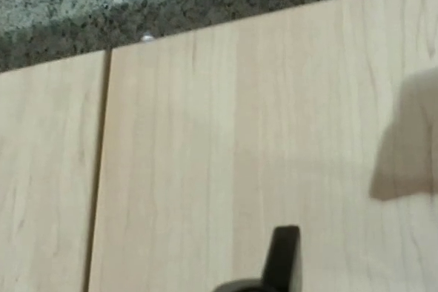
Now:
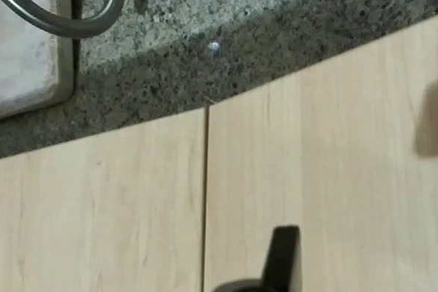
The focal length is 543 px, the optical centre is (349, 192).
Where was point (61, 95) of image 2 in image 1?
out of view
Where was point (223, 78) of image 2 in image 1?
hidden
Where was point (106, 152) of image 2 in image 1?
out of view
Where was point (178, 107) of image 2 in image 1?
hidden
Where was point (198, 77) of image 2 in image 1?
hidden
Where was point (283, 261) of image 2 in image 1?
on the gripper
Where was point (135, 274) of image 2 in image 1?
[8, 240]
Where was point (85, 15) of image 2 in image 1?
out of view
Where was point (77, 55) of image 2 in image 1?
out of view
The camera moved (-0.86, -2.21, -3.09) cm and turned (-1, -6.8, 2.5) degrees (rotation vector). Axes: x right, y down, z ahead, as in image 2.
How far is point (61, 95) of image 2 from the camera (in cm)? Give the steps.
Match in image 1: out of view, so can't triangulate
Estimated depth: about 83.9 cm
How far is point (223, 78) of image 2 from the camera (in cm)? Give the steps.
Match in image 1: hidden, so can't triangulate
Estimated depth: about 71.8 cm
